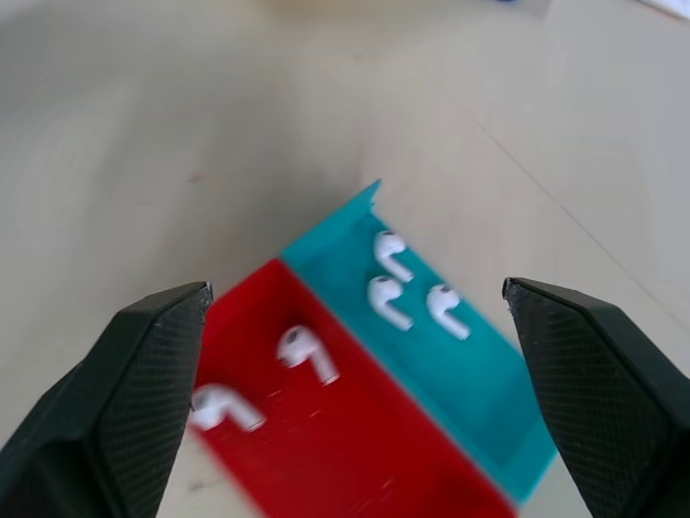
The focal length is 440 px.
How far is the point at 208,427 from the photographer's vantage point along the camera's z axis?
0.184 meters

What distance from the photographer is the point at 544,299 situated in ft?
0.282

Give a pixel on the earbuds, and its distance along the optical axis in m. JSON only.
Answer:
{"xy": [383, 292], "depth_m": 0.224}

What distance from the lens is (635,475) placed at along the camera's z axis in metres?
0.062

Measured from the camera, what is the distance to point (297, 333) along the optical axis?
197mm

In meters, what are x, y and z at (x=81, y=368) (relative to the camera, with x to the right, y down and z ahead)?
(-0.039, 0.016, 0.063)

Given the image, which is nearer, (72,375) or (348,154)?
(72,375)

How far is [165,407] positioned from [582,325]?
0.073 meters

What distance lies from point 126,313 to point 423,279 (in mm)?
188

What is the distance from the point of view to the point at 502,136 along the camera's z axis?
0.330 metres

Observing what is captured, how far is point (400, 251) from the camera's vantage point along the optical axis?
0.807 ft

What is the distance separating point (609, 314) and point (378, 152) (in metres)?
0.234

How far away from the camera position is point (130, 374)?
0.063 metres

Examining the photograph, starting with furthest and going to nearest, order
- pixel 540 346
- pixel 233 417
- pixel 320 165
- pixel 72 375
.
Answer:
pixel 320 165
pixel 233 417
pixel 540 346
pixel 72 375

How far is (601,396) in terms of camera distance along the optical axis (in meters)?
0.069

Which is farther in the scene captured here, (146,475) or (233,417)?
(233,417)

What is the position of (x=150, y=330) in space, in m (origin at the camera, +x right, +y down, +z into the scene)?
(-0.032, 0.012, 0.071)
